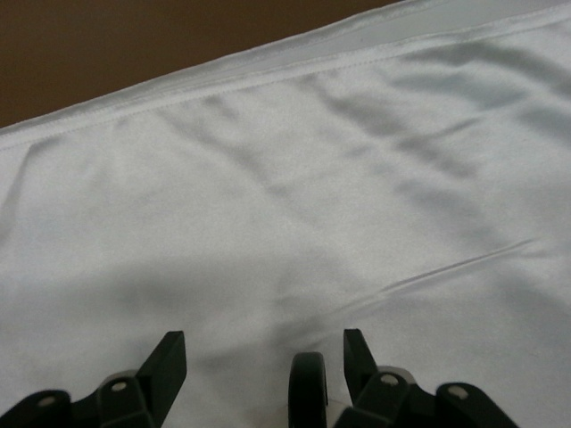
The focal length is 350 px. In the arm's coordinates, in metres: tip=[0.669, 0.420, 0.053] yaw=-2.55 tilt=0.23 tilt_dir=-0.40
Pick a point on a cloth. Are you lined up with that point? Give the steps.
Cloth: pixel (376, 189)
Spot straight below the gripper: (280, 317)
Gap right in the picture ≈ 0.061 m
Gap up in the picture ≈ 0.080 m
Picture right, in the arm's axes = (cos(yaw), sin(yaw)) = (cos(-2.55), sin(-2.55)) = (-0.830, -0.558)
Picture up, in the arm's axes = (-sin(yaw), cos(yaw)) = (0.558, -0.830)
Move = gap right * picture right + gap up * picture up = 0.061 * (-0.830, -0.558) + 0.080 * (0.558, -0.830) = (-0.006, -0.100) m
Target = tip + move = (0.669, 0.420) + (-0.006, -0.100) = (0.663, 0.320) m
Length of the move = sqrt((-0.006)^2 + (-0.100)^2) = 0.100 m
Lined up (within 0.02 m)? 0.100 >= 0.02, so no
